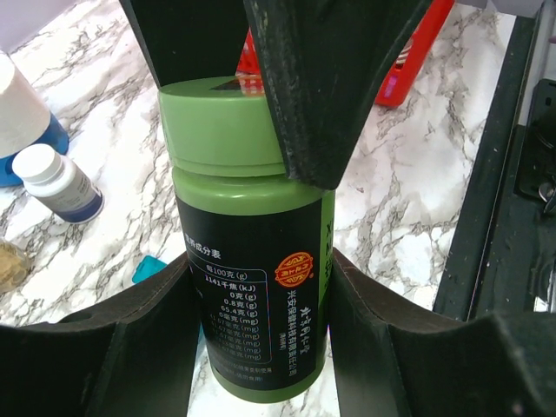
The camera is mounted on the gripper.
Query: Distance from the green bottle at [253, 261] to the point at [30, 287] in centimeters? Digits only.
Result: 36.2
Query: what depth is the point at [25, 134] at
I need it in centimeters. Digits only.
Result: 37.3
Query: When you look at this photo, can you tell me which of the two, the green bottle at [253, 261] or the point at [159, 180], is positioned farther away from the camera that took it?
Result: point at [159, 180]
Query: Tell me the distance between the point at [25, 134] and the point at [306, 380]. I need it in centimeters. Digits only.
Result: 41.2
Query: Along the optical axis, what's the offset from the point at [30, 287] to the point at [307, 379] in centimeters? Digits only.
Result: -22.4
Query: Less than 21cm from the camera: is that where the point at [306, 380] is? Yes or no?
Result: yes
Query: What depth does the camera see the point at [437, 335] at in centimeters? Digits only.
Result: 4.3
